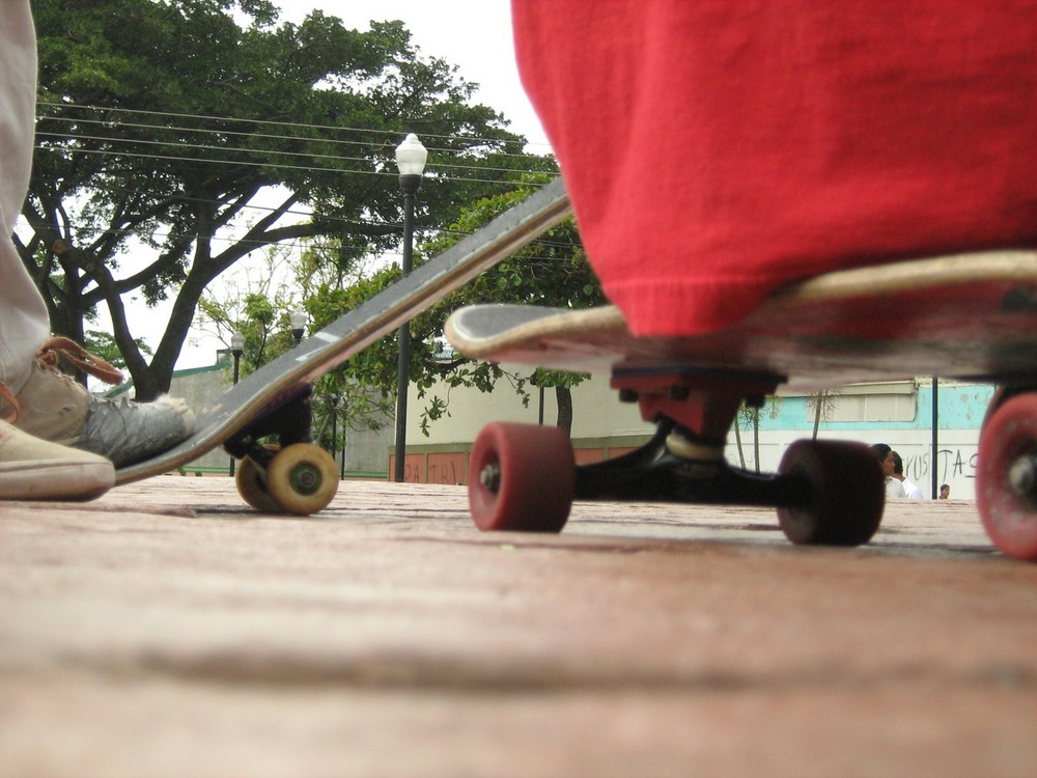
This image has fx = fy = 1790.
Does a 0.3 feet opening suffice to grasp the skateboard @ (324, 353) across its width? no
